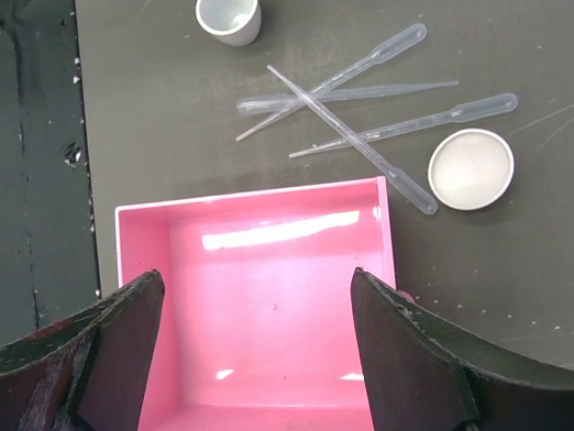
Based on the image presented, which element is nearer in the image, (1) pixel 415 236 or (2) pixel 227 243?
(1) pixel 415 236

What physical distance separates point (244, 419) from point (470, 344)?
9.28 inches

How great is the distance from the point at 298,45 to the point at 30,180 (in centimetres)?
25.7

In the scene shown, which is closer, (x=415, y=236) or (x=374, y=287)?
(x=374, y=287)

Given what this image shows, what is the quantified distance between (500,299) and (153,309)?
0.238 m

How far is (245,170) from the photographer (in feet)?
1.083

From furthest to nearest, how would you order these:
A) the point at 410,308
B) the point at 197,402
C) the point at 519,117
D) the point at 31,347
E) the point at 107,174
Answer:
the point at 107,174
the point at 197,402
the point at 519,117
the point at 410,308
the point at 31,347

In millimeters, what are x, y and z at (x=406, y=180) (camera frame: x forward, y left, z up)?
(300, -82, 24)

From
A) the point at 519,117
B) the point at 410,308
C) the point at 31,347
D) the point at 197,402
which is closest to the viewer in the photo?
the point at 31,347

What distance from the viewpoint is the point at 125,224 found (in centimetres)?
27.3

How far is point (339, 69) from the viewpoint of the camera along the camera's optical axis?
32.2 cm

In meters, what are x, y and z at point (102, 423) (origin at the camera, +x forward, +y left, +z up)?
(0.091, 0.040, -0.046)

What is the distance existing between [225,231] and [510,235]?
0.196 metres

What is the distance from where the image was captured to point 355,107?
1.038 ft

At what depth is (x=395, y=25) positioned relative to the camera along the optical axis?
316mm

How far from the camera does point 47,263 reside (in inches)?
14.05

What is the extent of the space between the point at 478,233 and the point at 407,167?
0.212 ft

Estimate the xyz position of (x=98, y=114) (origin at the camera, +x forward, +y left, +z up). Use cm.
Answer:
(36.3, 16.2, 8.6)

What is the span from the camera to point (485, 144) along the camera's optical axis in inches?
11.03

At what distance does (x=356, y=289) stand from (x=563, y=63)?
24.9 centimetres

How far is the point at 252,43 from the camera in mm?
338

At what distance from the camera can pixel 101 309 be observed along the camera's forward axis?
0.104m

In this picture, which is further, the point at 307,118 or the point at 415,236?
the point at 307,118
